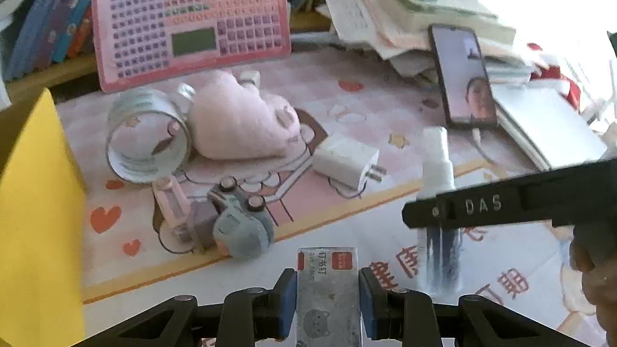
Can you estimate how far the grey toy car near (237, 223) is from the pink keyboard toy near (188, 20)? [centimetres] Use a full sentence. The vector from the pink keyboard toy near (188, 20) to the grey toy car near (237, 223) has a length of 38.0 centimetres.
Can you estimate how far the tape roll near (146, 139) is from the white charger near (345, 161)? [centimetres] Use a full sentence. The vector from the white charger near (345, 161) to the tape roll near (146, 139) has a length of 23.0 centimetres.
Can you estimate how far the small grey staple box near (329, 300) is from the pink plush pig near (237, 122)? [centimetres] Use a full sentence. The vector from the pink plush pig near (237, 122) to the small grey staple box near (329, 300) has a length of 19.4 centimetres.
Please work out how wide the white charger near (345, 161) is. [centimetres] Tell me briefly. The white charger near (345, 161) is approximately 4.4 centimetres in width.
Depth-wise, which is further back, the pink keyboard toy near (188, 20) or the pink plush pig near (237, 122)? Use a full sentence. Ranking the pink keyboard toy near (188, 20) and the pink plush pig near (237, 122) by depth, the farther comes out as the pink keyboard toy.
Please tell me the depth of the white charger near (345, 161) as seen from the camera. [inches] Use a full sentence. Seen from the camera, the white charger near (345, 161) lies at a depth of 11.7 inches.
